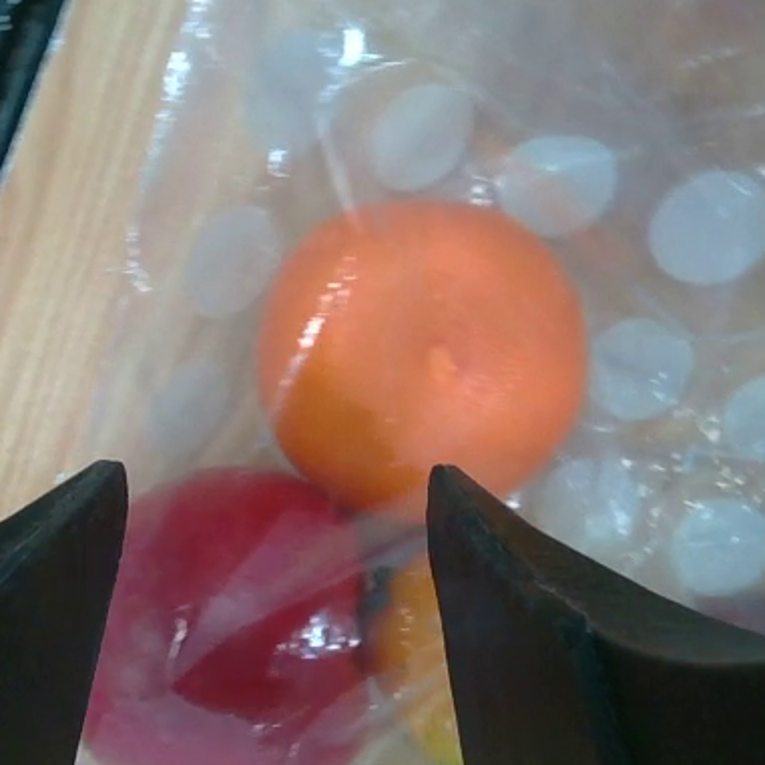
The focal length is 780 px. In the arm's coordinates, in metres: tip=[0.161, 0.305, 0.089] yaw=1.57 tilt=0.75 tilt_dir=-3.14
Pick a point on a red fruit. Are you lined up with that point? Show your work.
Red fruit: pixel (229, 687)
Going straight down, the gripper lands at: (279, 454)
Gap right in the picture ≈ -0.010 m
Gap up in the picture ≈ -0.046 m
Picture right, in the arm's axes = (cos(yaw), sin(yaw)) = (cos(1.57), sin(1.57)) = (0.001, 1.000)
Picture up, in the arm's axes = (-sin(yaw), cos(yaw)) = (-1.000, 0.001)
Move = gap right * picture right + gap up * picture up = -0.010 * (0.001, 1.000) + (-0.046) * (-1.000, 0.001) = (0.046, -0.010) m
Target = tip + move = (0.161, 0.305) + (0.046, -0.010) = (0.207, 0.295) m
Distance to move = sqrt(0.046^2 + (-0.010)^2) = 0.047 m
Lined up (within 0.02 m)? 0.047 >= 0.02, so no
